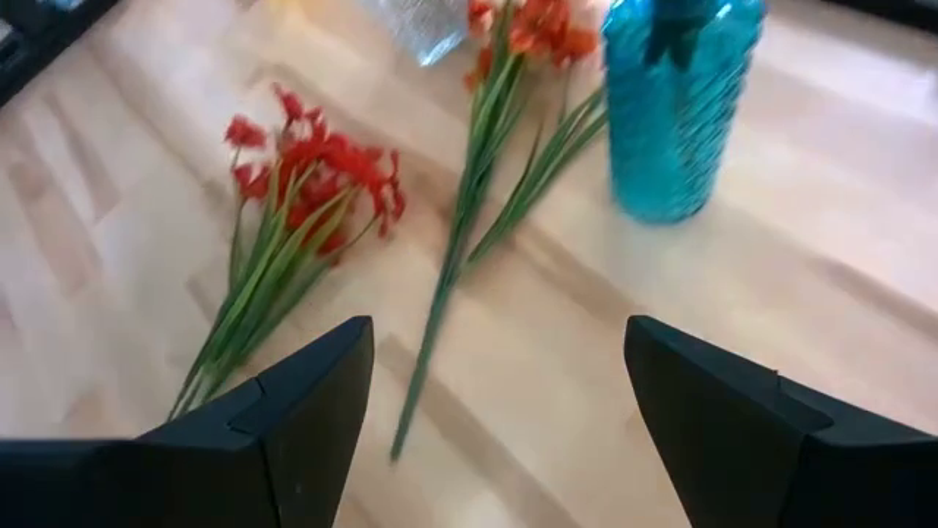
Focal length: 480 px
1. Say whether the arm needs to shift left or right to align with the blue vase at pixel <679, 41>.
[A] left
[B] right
B
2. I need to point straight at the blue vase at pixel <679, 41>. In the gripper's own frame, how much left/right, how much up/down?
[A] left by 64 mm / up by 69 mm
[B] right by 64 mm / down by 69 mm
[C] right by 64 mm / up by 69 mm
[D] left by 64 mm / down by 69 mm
C
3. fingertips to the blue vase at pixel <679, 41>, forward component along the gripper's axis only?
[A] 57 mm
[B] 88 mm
B
